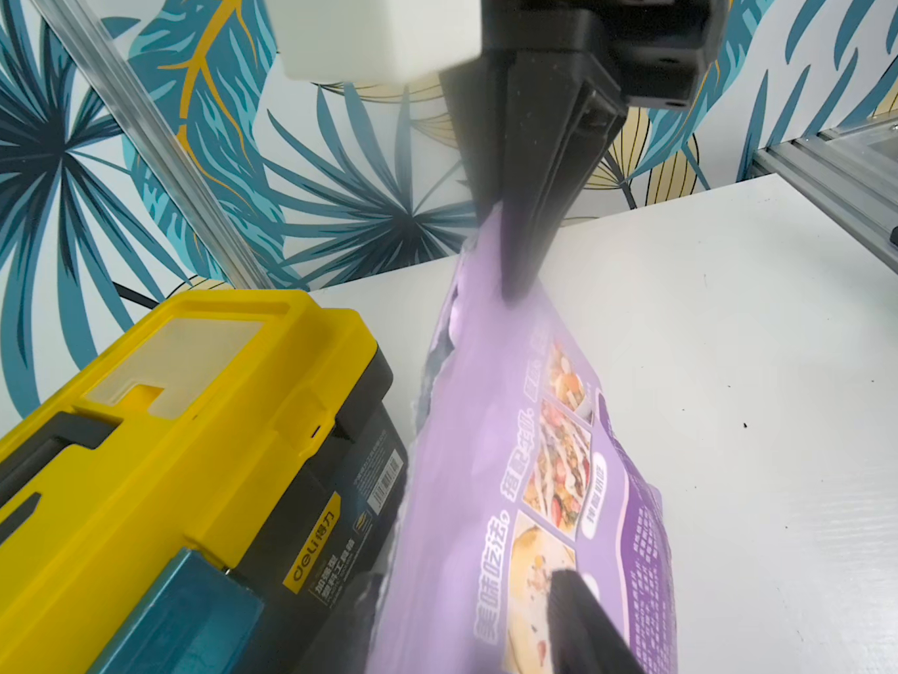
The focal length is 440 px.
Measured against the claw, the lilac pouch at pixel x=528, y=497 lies right.
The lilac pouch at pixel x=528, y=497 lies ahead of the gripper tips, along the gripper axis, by 31 millimetres.
